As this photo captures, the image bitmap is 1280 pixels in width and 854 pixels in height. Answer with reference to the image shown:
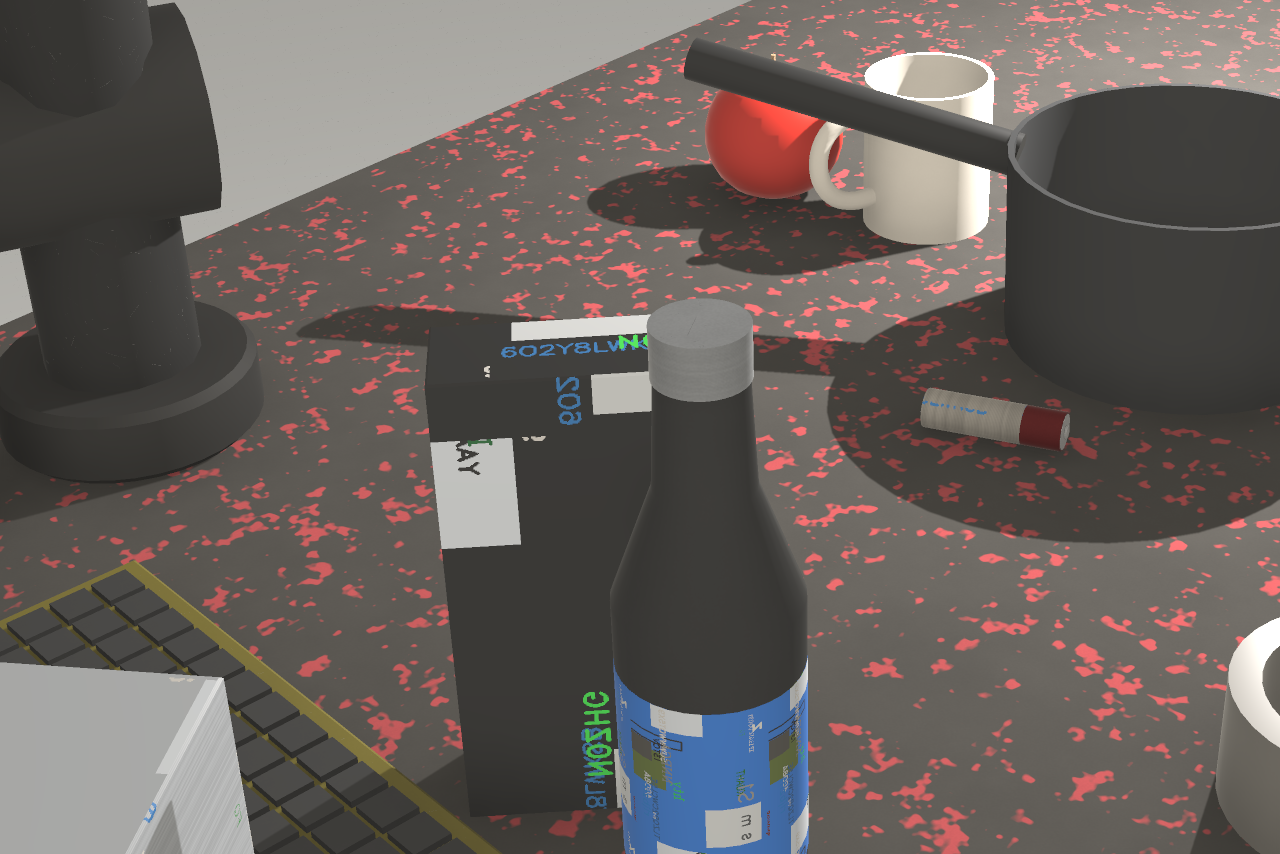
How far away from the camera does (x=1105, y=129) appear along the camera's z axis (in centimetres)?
110.6

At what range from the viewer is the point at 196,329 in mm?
1024

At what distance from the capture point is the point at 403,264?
1175 millimetres

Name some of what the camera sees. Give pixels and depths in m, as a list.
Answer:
- box [537, 546]: 0.729 m
- bottle [709, 614]: 0.636 m

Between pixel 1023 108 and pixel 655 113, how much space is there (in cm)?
22.3

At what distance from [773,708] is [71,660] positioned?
1.072ft

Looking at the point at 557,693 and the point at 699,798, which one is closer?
the point at 699,798

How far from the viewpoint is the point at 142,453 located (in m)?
0.99

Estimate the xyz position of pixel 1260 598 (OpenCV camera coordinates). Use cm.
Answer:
(25.1, 6.9, 88.2)

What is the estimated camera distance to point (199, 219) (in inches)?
134.65

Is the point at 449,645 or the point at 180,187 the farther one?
the point at 180,187

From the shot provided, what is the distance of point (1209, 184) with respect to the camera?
1.12m

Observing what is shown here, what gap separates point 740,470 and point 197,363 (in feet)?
1.50

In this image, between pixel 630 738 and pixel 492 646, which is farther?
pixel 492 646

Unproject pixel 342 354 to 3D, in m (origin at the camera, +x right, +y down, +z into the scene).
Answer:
(-0.149, -0.036, 1.091)

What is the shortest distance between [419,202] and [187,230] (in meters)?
2.23

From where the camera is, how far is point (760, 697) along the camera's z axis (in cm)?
65.1

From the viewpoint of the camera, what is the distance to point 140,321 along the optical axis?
3.230 feet
